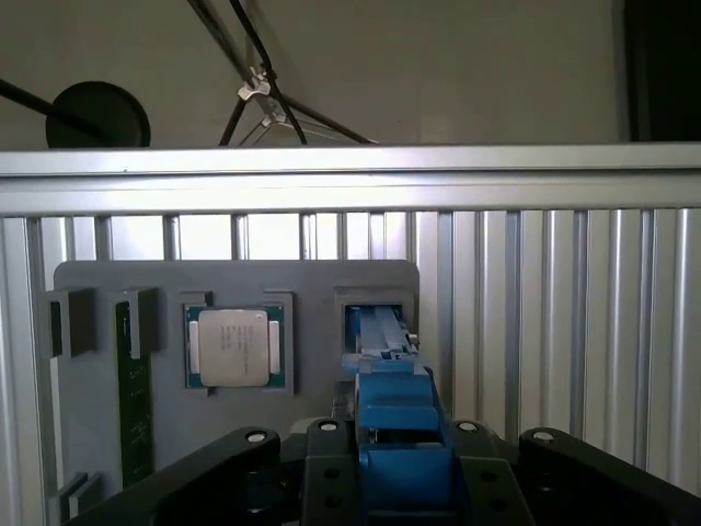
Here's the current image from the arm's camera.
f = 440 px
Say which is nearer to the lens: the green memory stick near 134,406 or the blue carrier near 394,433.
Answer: The blue carrier
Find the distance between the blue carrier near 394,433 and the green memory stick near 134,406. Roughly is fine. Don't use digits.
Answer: Eighteen centimetres
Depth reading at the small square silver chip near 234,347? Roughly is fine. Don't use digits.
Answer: Twenty-four centimetres
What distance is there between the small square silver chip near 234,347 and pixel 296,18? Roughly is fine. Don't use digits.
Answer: One hundred seven centimetres
